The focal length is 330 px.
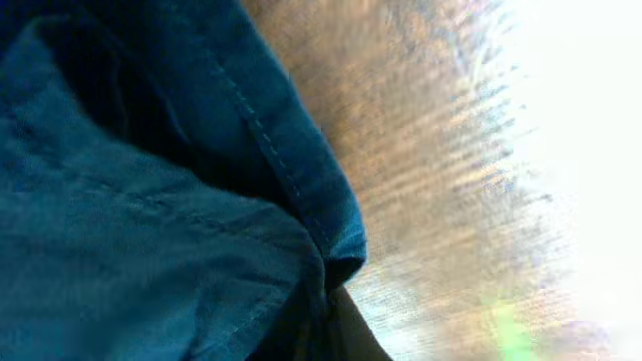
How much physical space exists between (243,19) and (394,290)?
0.08 meters

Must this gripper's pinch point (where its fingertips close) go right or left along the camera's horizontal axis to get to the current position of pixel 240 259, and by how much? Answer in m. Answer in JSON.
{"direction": "left", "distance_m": 0.022}

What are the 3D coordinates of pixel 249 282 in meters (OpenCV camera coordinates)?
(-0.021, 0.032, 0.099)

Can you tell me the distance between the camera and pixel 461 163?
69 mm

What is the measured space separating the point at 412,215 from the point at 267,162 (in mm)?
37

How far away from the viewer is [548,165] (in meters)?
0.07

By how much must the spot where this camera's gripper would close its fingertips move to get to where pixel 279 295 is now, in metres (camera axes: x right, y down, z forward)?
(-0.012, 0.001, 0.005)

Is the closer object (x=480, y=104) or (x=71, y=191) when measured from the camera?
(x=480, y=104)

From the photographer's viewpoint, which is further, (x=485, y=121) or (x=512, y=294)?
(x=512, y=294)

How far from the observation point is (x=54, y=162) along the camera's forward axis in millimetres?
84

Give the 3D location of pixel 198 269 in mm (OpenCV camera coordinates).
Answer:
(-37, 27, 99)

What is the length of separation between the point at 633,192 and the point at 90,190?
0.422 ft

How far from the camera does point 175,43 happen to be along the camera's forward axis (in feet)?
0.21

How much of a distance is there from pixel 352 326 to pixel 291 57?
5.4 centimetres

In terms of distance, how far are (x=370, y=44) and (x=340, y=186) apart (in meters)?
0.03

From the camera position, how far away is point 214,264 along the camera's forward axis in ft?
0.32

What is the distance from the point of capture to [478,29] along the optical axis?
0.179ft

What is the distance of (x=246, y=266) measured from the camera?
9.6cm

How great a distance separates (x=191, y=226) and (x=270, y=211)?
0.96 inches

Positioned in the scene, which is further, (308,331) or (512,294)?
(512,294)

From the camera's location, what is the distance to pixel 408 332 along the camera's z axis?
10.8 centimetres

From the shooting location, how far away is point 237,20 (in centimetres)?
6.0

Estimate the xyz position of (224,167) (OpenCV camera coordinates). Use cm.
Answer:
(-2.3, -0.3, 7.9)

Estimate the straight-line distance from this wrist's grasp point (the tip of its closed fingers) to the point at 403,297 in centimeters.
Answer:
2.6
